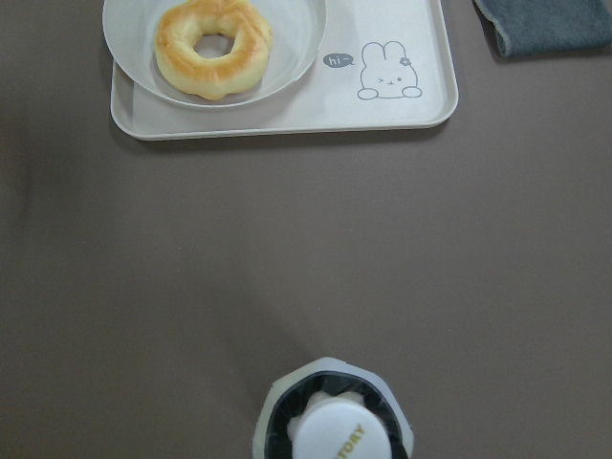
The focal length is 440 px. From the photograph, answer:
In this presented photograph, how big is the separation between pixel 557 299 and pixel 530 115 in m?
0.169

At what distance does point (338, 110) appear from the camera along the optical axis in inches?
15.74

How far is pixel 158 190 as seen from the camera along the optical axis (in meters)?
0.375

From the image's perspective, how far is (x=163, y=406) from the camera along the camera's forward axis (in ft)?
1.070

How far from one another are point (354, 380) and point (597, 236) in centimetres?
29.9

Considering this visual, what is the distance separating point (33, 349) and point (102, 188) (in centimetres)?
13.6

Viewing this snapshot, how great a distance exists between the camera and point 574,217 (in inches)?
14.96

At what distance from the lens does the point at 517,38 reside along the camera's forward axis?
415mm

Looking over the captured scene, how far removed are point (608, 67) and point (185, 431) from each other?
49.6 cm

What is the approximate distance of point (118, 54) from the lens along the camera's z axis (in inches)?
15.08

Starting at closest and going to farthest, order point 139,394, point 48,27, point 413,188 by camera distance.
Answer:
point 139,394 → point 413,188 → point 48,27

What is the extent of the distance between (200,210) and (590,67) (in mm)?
392

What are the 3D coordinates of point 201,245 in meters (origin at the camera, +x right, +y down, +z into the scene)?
(-0.086, 0.011, 0.363)

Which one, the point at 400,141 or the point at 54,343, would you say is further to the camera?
the point at 400,141

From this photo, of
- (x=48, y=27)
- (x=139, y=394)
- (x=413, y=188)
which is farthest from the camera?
(x=48, y=27)

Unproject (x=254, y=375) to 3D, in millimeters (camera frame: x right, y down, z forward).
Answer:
(-39, 108, 335)

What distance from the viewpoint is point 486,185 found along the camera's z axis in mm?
386

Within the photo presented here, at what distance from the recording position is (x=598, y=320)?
0.355 meters

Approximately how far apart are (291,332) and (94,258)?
0.168 meters

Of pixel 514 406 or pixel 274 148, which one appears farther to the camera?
pixel 274 148

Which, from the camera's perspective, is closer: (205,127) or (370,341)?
(370,341)

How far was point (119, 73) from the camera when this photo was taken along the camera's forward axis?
0.400 metres

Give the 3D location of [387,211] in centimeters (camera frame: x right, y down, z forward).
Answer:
(6.9, -1.7, 37.6)
